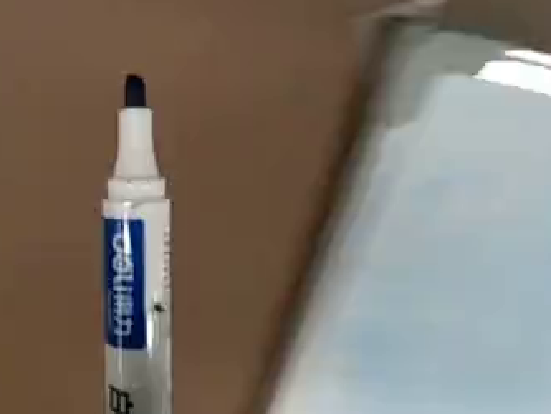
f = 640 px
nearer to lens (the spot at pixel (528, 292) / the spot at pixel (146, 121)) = the spot at pixel (146, 121)
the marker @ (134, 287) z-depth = 12.4 cm
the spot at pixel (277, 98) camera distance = 29.8 cm
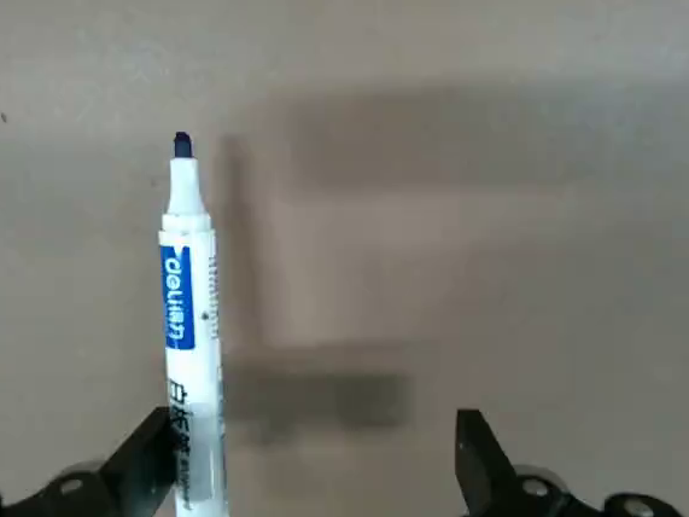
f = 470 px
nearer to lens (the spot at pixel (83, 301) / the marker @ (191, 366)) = the marker @ (191, 366)
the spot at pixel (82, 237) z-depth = 15.4 cm
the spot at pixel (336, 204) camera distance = 15.3 cm
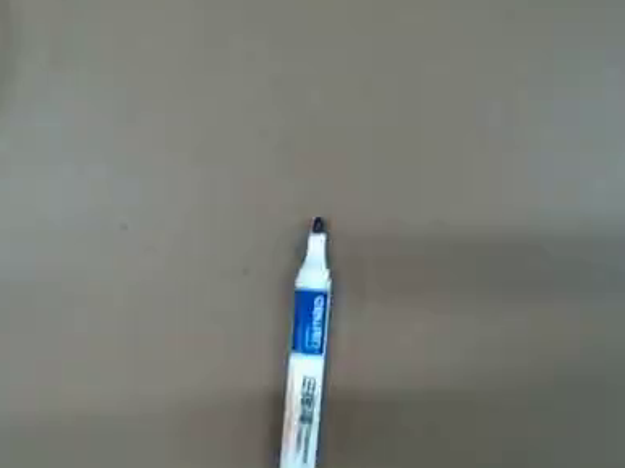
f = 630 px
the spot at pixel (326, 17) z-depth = 27.5 cm
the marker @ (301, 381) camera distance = 26.4 cm
